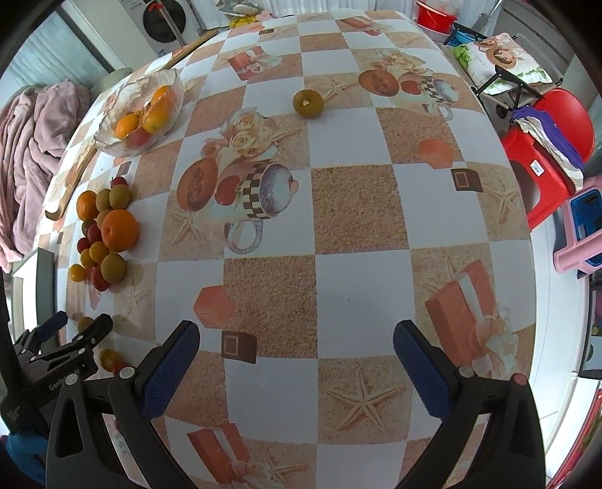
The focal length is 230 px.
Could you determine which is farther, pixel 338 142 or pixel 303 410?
pixel 338 142

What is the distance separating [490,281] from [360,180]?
0.12 m

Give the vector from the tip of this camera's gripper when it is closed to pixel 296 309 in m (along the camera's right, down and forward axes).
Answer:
(0.000, -0.004, 0.015)

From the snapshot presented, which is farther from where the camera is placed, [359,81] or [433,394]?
[359,81]

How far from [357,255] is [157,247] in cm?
16.0

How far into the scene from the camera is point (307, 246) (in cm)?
15.2

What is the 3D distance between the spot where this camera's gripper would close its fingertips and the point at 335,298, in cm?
2.9

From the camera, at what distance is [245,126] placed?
0.609ft

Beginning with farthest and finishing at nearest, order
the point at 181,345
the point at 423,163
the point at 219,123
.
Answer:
the point at 219,123 > the point at 423,163 > the point at 181,345

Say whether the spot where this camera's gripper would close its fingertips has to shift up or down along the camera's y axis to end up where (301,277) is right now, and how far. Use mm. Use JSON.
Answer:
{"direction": "up", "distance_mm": 24}

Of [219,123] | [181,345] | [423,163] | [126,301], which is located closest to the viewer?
[181,345]

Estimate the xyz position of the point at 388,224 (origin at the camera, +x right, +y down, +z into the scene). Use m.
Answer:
(0.062, -0.022, 0.145)

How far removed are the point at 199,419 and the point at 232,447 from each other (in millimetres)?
33

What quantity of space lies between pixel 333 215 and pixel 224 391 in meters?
0.14

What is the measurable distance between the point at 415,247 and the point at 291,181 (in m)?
0.10

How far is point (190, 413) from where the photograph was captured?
0.14 metres

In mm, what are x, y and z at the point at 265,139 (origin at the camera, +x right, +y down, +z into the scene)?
(-25, -100, 178)

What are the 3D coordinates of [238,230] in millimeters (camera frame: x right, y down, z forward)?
(-41, -19, 162)

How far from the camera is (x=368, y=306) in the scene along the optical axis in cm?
13.7

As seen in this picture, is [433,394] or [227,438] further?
[227,438]

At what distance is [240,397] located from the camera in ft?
0.45

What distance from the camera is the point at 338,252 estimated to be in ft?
0.48

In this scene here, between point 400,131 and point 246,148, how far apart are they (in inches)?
5.17

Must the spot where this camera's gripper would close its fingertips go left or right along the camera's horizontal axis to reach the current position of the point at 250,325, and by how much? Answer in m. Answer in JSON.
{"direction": "left", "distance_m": 0.031}

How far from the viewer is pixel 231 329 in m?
0.15

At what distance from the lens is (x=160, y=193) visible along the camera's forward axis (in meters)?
0.19

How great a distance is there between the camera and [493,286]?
4.56 inches
